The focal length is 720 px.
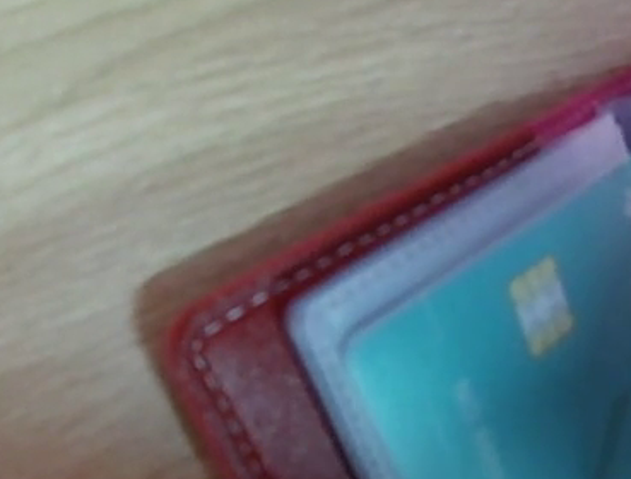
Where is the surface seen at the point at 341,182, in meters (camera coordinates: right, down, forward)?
(0.003, -0.007, 0.090)

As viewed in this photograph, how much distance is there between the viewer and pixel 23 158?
7.2cm

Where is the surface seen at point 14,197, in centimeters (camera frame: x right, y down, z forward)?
(-3.2, -0.5, 7.1)

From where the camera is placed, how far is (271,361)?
0.265 ft

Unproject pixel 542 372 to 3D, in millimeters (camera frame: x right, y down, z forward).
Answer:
(30, 17, 92)

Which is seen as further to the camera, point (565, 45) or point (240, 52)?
point (565, 45)

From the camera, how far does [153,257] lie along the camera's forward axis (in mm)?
79

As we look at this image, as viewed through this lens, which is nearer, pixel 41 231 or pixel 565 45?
pixel 41 231

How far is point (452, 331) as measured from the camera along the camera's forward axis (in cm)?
8.6

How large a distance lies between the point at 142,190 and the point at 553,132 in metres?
0.060

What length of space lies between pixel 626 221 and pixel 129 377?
0.073 metres

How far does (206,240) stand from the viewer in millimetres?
82

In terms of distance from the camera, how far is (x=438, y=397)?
0.085 m

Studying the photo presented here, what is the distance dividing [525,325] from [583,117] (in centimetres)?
3.7

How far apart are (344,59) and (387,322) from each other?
0.110ft

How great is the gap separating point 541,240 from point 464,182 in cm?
1.3

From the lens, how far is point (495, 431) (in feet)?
0.290

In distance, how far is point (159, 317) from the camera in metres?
0.079

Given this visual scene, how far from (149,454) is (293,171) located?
3.7 cm

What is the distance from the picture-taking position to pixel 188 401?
79 mm

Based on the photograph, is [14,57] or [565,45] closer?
[14,57]
